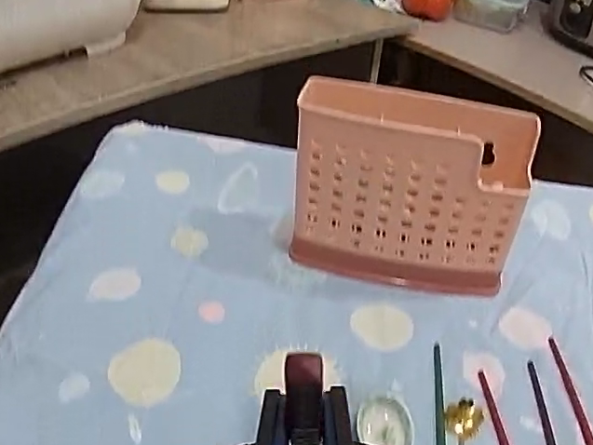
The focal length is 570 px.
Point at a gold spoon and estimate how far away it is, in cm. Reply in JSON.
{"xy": [461, 418], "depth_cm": 36.8}
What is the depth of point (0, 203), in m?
0.75
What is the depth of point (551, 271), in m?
0.50
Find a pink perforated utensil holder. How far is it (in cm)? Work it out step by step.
Location: (414, 187)
Edges: (296, 169), (524, 208)
Size in pixels = √((524 − 296)² + (208 − 169)²) = 231 px
Real size ≈ 18.1 cm
Depth = focal length × real size / size in pixels = 570 × 18.1 / 231 = 44.7 cm
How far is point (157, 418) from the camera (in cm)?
36.0
